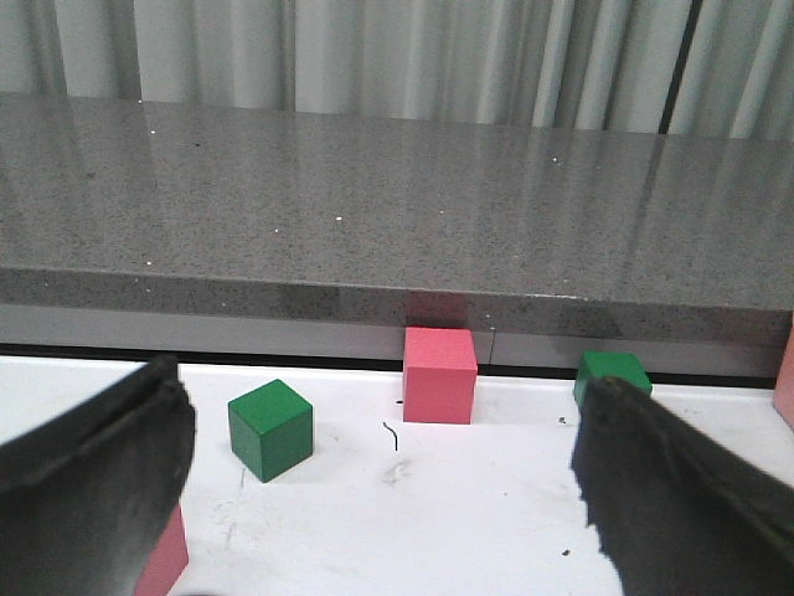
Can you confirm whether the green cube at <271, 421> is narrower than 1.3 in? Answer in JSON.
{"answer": false}
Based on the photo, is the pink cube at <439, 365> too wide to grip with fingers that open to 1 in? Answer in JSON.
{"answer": true}
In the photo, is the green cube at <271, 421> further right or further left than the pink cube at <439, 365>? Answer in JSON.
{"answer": "left"}
